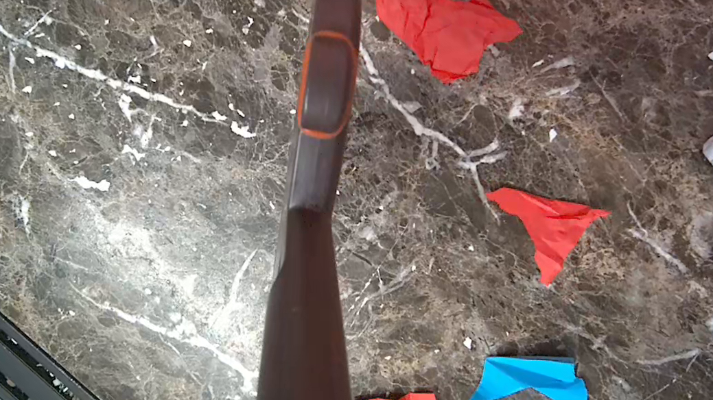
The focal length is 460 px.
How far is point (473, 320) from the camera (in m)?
0.352
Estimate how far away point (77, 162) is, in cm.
39.0
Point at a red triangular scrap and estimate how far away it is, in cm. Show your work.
Position in the image: (558, 221)
Opposite edges: (505, 187), (574, 247)
Apparent size = sqrt((574 - 505)^2 + (247 - 187)^2) = 91 px
Real size: about 6.5 cm
Distance from the camera = focal length * real size / apparent size = 460 * 6.5 / 91 = 32.9 cm
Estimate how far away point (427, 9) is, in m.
0.331
